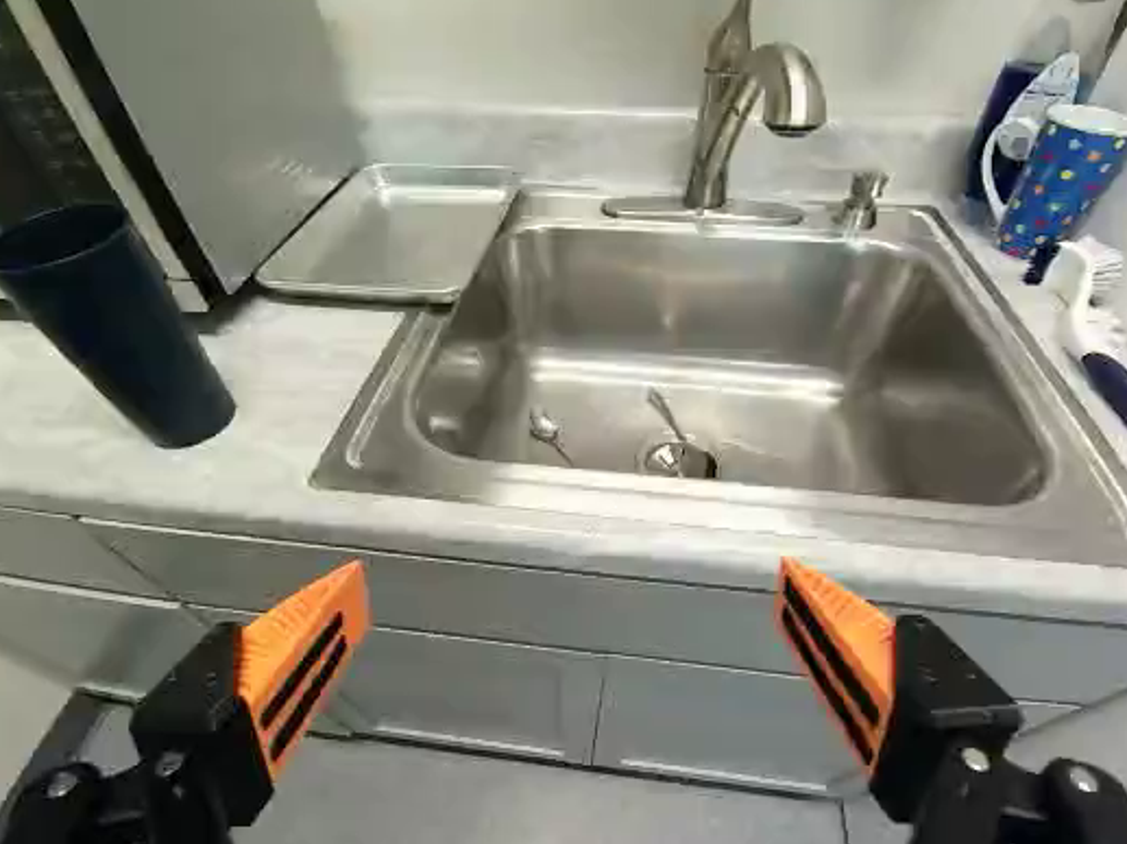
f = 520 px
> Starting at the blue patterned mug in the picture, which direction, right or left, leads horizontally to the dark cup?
Left.
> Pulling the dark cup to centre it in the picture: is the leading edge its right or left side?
Right.
